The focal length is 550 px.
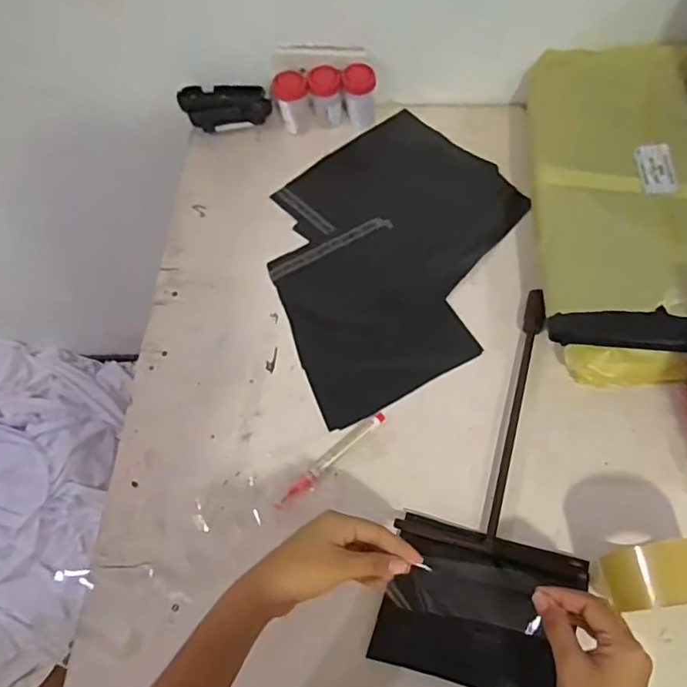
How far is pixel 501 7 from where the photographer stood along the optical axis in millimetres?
703

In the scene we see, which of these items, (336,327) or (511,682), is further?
(336,327)

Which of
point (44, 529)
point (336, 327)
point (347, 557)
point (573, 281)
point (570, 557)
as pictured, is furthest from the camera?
point (44, 529)

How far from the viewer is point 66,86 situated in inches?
55.94

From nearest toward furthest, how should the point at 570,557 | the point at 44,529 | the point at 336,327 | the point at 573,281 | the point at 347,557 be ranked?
the point at 347,557
the point at 570,557
the point at 573,281
the point at 336,327
the point at 44,529

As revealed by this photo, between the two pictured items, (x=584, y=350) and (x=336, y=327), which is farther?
(x=336, y=327)

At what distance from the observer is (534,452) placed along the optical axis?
0.55 m

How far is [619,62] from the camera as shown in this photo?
693 mm

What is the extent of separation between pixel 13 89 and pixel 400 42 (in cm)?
102.1

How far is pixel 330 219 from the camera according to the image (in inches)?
28.31

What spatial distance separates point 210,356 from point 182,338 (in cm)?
4.1

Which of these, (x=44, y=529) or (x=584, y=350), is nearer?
(x=584, y=350)

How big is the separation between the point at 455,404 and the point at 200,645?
32.8cm

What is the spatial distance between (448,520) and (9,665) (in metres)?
1.21

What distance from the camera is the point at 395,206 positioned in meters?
0.73

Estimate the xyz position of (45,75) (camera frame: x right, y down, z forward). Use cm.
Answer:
(-65.9, -59.5, 138.3)

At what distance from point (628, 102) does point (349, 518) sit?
24.41 inches

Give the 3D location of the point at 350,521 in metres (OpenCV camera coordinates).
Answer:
(0.007, 0.148, 0.448)

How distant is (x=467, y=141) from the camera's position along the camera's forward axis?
76.5cm

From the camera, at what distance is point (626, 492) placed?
0.51 m

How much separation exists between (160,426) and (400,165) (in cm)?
45.0

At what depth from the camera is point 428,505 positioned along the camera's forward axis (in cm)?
52.9

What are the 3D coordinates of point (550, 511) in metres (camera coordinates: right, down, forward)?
(0.204, 0.165, 0.511)
